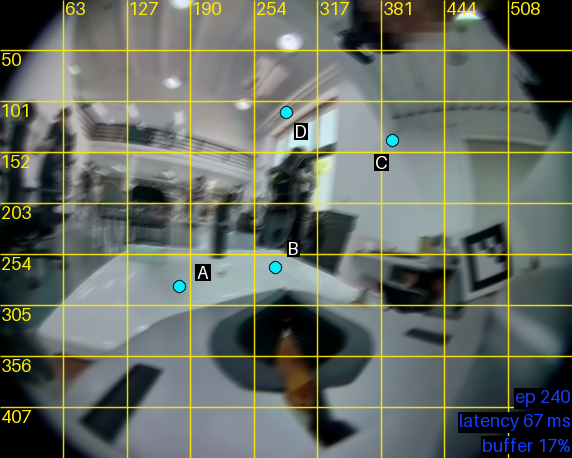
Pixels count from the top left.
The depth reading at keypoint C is 6 feet.
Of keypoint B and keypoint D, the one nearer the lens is keypoint B.
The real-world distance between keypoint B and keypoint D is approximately 20 feet.
